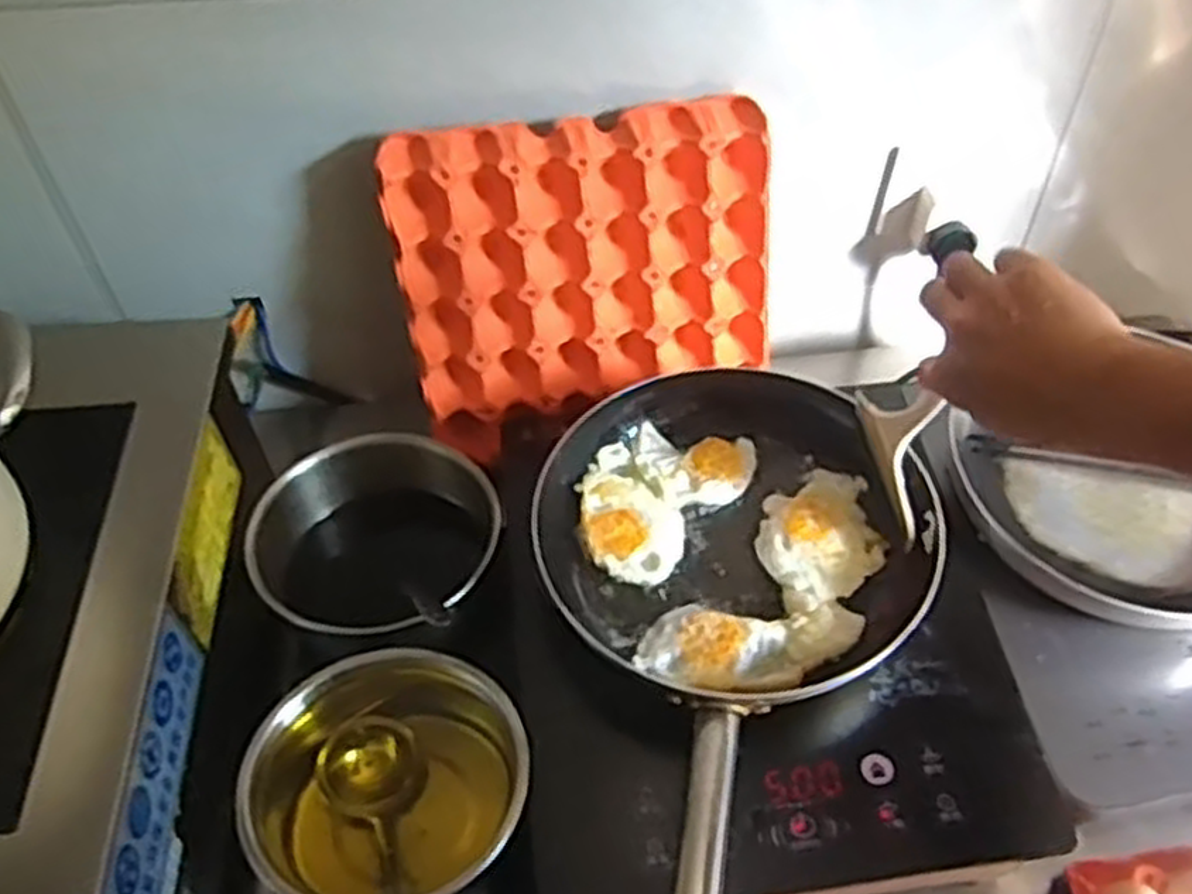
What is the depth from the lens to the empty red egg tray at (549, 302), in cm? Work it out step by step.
Edge pixels: (382, 223), (769, 223)
Real size parallel to the image plane ≈ 31.5 cm
Size in pixels = 769 - 382 = 387 px
Focal length ≈ 1030 px
Distance from the camera = focal length · real size / size in pixels = 1030 · 31.5 / 387 = 83.8 cm
